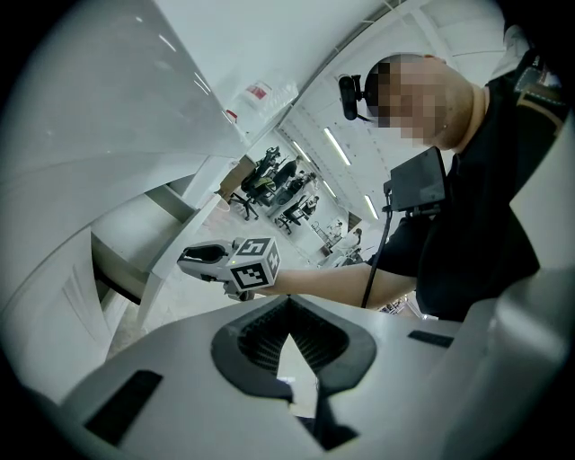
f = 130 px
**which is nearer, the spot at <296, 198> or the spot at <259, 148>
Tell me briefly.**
Pretty sure it's the spot at <296, 198>.

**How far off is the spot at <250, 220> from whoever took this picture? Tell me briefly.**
About 7.9 ft from the camera.

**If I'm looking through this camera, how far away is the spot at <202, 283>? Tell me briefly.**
It's 2.7 ft away.

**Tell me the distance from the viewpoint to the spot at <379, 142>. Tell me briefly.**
The depth is 7.4 ft.

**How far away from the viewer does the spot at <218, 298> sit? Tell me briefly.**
The depth is 2.8 ft.

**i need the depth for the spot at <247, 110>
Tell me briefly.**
2.1 ft.

